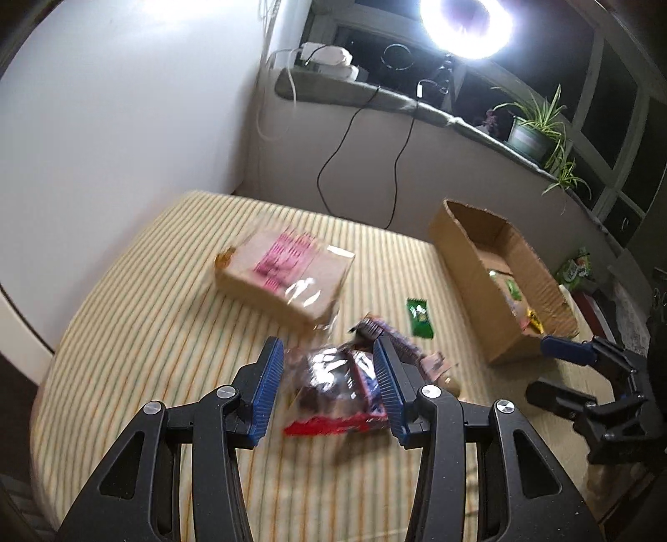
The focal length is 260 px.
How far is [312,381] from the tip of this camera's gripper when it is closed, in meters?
0.040

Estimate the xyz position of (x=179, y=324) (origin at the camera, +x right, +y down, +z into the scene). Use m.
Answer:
(-0.127, 0.041, 0.190)

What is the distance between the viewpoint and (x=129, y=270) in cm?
21.0

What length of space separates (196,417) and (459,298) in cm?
31.5

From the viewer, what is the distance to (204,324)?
0.197m

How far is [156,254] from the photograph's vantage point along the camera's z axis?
0.234 m

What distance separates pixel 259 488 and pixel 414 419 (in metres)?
0.125

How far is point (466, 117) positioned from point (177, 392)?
1.519 metres

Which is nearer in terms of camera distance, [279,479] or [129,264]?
[279,479]

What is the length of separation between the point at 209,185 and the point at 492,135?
1.341 meters

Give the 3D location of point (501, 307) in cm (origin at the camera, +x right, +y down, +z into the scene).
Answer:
(18.1, 3.2, 22.3)

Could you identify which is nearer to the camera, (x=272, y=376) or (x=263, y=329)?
(x=272, y=376)

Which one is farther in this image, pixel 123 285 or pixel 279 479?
pixel 123 285

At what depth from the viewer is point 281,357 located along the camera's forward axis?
0.358ft

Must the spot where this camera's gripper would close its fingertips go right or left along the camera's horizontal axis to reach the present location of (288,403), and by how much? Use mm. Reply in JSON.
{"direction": "left", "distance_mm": 28}

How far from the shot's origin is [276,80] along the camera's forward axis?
460 mm

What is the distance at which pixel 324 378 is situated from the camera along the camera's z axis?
15.8 cm

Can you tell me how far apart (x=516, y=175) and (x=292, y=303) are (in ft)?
2.358

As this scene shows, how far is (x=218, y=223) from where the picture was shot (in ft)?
0.959

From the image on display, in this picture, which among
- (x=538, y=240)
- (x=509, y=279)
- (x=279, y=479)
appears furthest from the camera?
(x=538, y=240)

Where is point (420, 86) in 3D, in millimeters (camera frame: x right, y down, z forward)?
(230, -477, 482)

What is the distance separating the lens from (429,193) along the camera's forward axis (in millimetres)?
620

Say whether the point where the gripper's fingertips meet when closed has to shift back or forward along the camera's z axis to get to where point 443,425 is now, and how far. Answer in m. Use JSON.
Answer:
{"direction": "back", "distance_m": 0.071}

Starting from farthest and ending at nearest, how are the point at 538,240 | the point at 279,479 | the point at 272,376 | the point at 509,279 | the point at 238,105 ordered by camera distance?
the point at 538,240 → the point at 238,105 → the point at 509,279 → the point at 279,479 → the point at 272,376

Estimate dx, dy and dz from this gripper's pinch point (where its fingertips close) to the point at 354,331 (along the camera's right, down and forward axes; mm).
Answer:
(22, 11, 79)

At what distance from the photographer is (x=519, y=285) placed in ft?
1.147

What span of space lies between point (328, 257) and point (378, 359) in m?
0.142
